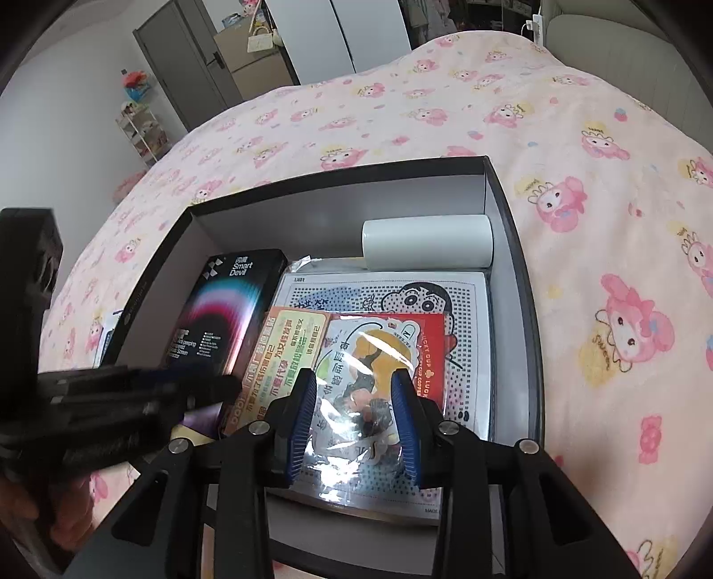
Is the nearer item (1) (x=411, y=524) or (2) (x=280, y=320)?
(1) (x=411, y=524)

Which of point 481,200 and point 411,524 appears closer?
point 411,524

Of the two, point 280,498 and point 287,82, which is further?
point 287,82

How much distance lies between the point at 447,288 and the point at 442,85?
662mm

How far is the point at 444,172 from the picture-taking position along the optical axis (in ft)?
0.574

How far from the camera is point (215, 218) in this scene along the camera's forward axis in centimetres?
25.2

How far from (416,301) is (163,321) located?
240 mm

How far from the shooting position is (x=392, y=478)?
0.135m

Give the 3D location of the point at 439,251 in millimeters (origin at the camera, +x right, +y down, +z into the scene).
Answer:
(64, -40, 194)

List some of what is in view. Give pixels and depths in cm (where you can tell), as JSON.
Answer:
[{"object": "dotted cartoon sheet", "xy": [464, 302], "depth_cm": 17.9}, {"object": "pink cartoon bedspread", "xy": [579, 222], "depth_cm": 18.5}, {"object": "white roll", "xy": [428, 242], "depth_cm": 19.5}, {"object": "red sticker pack", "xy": [382, 352], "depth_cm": 17.6}, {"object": "black open box", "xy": [512, 213]}, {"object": "black Smart Devil carton", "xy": [222, 306], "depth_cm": 23.9}]

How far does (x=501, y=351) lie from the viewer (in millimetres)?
149

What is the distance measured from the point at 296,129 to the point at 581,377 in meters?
0.681

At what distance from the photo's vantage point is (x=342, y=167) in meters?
0.377

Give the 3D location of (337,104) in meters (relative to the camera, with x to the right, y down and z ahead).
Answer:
(-0.040, -0.535, 0.593)

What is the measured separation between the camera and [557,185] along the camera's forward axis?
8.62 inches

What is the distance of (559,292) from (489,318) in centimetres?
7.4

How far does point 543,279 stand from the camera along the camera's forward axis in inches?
7.39

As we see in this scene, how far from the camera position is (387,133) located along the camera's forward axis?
0.408 m
